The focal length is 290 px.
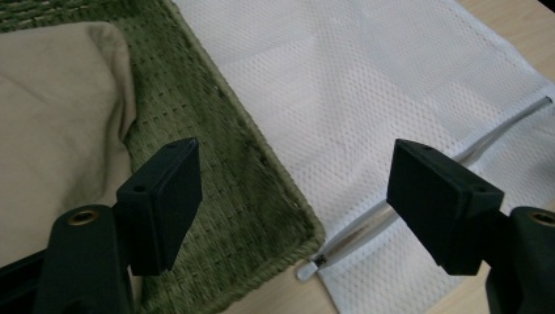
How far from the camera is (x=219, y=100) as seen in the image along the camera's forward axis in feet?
0.62

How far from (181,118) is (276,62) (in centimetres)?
13.0

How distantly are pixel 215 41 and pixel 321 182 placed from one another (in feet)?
0.69

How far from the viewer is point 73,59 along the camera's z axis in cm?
23.4

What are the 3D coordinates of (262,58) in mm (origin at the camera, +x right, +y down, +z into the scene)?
(-18, -117, 336)

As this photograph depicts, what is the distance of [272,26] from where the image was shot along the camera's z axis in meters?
0.36

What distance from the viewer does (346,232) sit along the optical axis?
26.1cm

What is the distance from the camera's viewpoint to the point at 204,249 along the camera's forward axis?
0.24 meters

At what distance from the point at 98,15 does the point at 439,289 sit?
47.2 cm

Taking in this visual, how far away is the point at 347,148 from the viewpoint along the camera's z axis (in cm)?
29.8

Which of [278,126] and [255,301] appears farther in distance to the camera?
[278,126]

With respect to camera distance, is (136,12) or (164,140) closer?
(164,140)

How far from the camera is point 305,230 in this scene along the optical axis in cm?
14.9

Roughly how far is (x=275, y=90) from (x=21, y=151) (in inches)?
8.89

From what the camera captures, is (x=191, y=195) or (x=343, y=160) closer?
(x=191, y=195)

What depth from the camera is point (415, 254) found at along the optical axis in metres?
0.26

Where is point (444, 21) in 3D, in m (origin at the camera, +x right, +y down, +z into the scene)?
(0.236, -0.192, 0.399)
